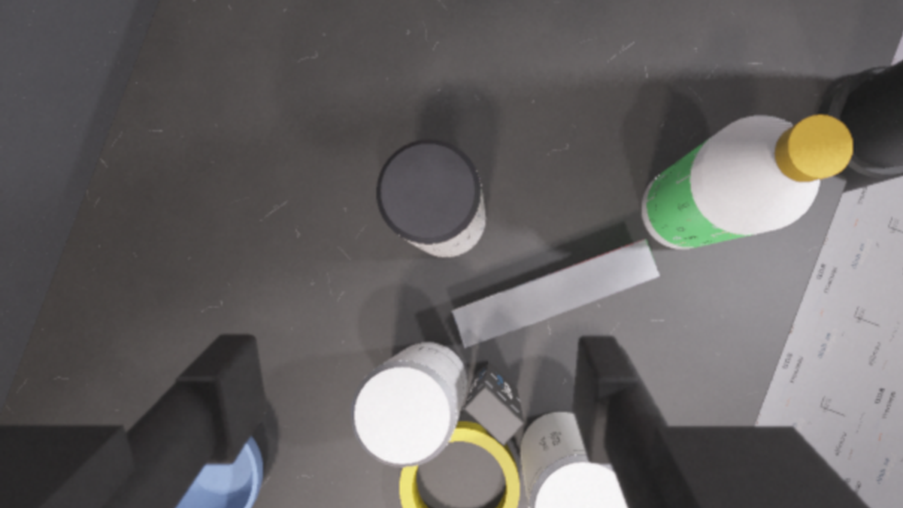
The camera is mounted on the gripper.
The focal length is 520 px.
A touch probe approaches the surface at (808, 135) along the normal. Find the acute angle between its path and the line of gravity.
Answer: Roughly 0°.
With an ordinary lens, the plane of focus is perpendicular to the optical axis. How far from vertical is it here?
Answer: Roughly 84°.
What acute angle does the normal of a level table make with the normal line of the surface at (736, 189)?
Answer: Roughly 61°.
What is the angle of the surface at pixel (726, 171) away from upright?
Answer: Roughly 29°.
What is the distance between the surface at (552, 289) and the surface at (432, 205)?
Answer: Roughly 12.4 cm.
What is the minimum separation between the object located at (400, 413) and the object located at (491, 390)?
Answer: Roughly 0.5 cm.
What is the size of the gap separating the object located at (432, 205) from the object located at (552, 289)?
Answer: Roughly 4.2 cm.
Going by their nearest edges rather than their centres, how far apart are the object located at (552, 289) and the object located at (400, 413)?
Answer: Roughly 1.4 cm.
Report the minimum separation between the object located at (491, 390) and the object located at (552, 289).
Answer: Roughly 1.9 cm.
